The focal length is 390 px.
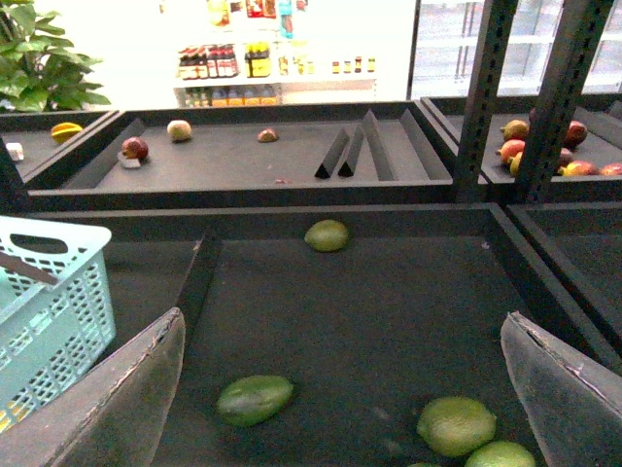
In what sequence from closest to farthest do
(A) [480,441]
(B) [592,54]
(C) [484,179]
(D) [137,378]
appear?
1. (D) [137,378]
2. (A) [480,441]
3. (B) [592,54]
4. (C) [484,179]

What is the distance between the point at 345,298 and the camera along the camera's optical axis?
70.4cm

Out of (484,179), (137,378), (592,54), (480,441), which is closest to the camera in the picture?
(137,378)

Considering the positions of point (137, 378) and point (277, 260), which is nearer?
point (137, 378)

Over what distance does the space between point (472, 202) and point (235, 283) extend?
0.546 metres

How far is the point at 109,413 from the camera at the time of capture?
0.068 metres

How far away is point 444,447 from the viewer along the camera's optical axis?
43.1 centimetres

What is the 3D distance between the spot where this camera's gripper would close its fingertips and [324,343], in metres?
0.535

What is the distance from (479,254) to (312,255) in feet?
1.147

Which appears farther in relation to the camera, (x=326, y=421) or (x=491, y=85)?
(x=491, y=85)

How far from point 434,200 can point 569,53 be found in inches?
14.38

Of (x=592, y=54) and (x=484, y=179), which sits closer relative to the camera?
(x=592, y=54)

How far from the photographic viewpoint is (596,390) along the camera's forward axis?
0.071 metres

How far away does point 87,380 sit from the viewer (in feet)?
0.234

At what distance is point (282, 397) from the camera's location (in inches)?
19.46

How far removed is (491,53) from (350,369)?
603 millimetres

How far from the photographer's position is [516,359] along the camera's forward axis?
0.093m

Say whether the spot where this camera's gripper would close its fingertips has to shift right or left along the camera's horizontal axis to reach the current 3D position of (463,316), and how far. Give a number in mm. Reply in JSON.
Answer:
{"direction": "right", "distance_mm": 251}

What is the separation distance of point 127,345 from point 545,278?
27.79 inches

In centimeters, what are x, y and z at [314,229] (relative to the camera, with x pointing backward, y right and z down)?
(-82.1, 0.6, -1.9)

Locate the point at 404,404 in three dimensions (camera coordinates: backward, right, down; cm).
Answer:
(-51.9, 12.6, 22.4)

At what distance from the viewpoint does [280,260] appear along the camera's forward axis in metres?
0.800

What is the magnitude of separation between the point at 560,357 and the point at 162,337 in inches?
3.34

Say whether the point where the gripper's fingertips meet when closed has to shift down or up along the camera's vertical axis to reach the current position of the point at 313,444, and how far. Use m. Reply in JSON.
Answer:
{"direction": "down", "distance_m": 0.232}

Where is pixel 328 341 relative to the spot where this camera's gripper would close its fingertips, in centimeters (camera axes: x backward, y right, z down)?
(-51.9, 2.0, 14.3)

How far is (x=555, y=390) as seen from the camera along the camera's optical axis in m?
0.081

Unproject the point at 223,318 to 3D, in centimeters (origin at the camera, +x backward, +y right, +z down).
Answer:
(-67.2, -15.3, 14.0)
